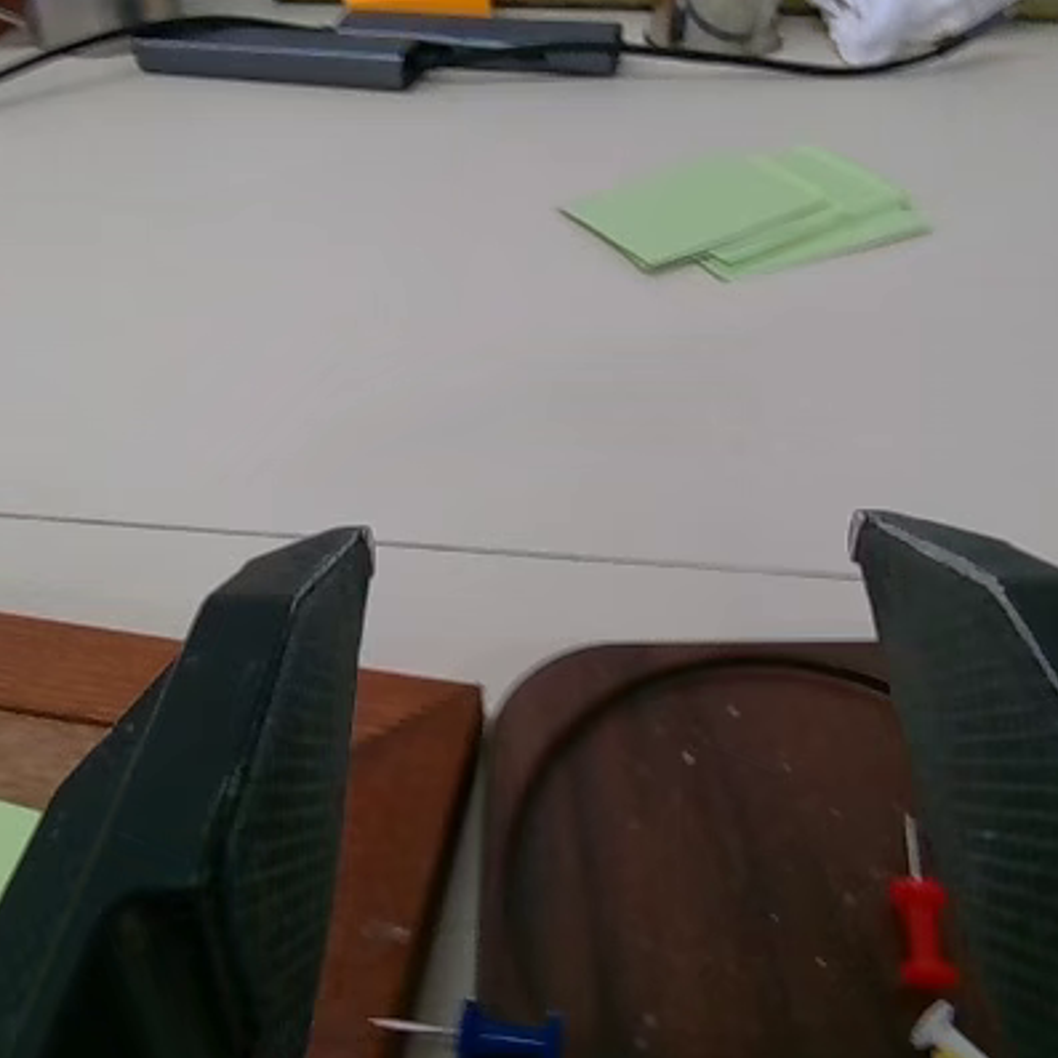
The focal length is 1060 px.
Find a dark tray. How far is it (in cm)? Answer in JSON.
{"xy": [715, 843], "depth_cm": 15.5}
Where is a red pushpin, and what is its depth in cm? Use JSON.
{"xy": [918, 923], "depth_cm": 14.0}
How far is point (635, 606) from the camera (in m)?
0.210
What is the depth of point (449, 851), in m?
0.156
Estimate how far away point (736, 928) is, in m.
0.145
